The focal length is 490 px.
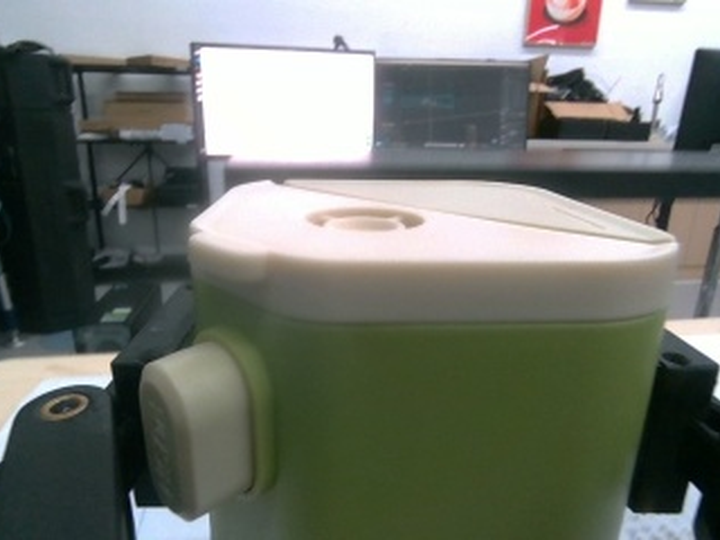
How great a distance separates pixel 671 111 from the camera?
323.2 cm

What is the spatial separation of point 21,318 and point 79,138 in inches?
41.19

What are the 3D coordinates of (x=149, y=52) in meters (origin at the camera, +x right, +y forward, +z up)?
(-1.178, 2.676, 1.216)

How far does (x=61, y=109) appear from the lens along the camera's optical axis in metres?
1.989

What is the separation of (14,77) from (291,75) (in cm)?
115.0

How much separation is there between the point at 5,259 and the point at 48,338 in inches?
15.22

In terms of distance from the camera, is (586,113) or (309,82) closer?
(309,82)

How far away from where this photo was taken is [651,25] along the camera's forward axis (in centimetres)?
308.8

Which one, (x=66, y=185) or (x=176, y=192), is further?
(x=176, y=192)

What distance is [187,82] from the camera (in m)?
2.794

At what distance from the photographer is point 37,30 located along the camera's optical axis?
2557 mm

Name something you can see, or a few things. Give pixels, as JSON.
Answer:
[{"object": "cream lid", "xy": [435, 275]}, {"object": "cream round knob", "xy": [199, 428]}]

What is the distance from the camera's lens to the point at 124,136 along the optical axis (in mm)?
2624

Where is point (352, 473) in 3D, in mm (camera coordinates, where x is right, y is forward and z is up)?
(-1, 63, -26)

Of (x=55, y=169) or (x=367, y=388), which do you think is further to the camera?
(x=55, y=169)

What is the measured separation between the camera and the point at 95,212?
113.14 inches

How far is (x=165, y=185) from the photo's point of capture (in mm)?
2824

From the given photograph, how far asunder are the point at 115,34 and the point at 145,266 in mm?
1291
